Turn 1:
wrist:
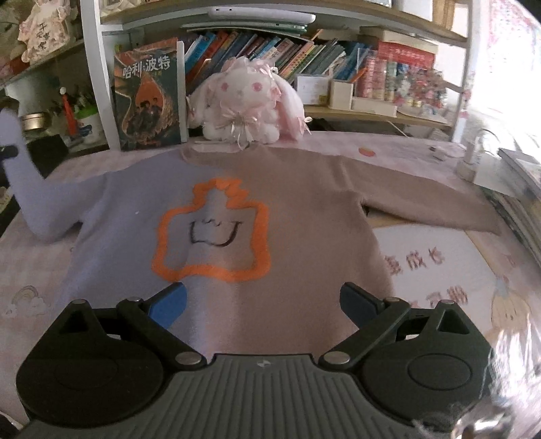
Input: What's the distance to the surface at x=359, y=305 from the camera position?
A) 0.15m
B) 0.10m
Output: B
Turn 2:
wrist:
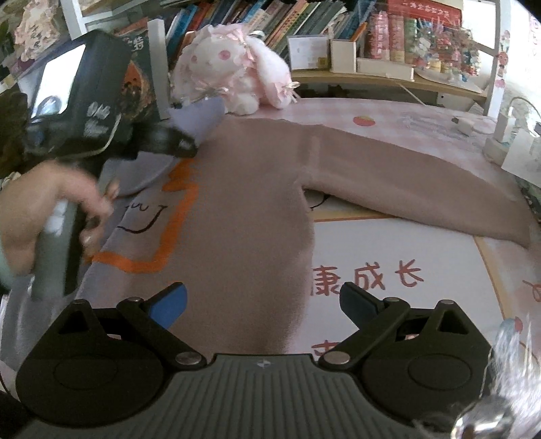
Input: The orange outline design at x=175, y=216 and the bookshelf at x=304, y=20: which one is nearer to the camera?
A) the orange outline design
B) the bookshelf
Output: A
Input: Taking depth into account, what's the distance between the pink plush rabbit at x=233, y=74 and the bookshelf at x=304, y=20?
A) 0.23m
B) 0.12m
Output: A
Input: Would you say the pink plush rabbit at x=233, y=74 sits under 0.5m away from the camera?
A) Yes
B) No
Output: A
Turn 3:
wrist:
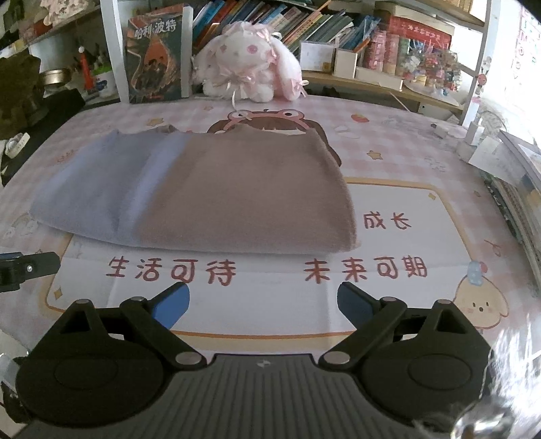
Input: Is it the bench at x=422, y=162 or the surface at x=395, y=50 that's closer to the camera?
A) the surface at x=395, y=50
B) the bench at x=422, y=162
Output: B
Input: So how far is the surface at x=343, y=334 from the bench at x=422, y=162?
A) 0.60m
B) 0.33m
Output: B
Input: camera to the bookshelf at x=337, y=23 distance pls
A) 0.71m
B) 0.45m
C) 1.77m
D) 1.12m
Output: B
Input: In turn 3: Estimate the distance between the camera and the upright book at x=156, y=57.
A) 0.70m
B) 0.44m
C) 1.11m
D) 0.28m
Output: B
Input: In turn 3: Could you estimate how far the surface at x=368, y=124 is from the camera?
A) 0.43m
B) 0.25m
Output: A
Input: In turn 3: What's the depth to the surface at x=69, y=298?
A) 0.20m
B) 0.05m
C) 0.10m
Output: A
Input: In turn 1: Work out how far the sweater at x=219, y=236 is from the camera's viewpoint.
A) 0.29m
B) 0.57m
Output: A
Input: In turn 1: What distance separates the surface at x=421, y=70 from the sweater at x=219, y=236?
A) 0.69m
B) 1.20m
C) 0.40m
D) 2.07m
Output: A
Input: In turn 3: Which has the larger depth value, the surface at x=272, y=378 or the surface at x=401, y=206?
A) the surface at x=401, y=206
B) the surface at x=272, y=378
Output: A
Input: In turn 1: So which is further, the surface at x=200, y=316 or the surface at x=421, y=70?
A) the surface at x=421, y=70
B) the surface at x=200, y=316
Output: A
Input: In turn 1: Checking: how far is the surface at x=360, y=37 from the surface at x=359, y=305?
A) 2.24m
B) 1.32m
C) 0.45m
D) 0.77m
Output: D
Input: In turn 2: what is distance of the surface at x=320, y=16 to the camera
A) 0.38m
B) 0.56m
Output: A
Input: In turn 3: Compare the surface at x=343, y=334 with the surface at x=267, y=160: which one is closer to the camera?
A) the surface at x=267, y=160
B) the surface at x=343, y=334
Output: B
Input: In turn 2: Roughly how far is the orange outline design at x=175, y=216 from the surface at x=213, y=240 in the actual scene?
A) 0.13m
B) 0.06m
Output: B
